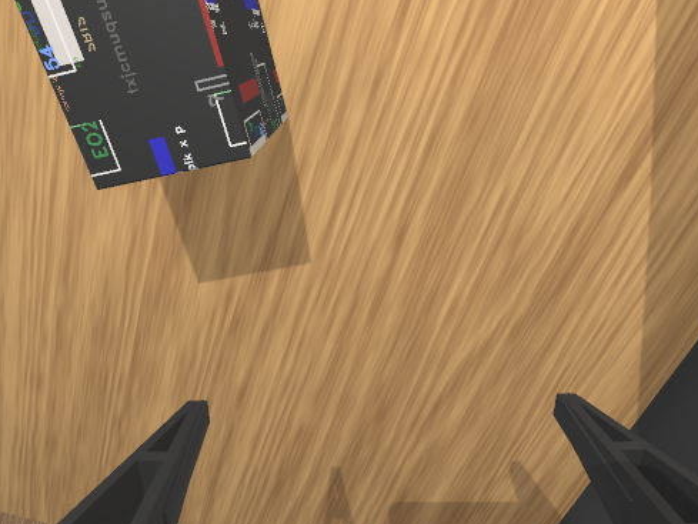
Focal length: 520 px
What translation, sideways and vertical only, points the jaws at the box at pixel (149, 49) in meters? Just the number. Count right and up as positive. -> -0.074, +0.087
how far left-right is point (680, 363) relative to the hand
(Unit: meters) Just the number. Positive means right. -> +0.212
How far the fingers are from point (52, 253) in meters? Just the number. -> 0.270
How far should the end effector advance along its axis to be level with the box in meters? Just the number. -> 0.082
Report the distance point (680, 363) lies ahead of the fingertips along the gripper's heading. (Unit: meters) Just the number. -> 0.172
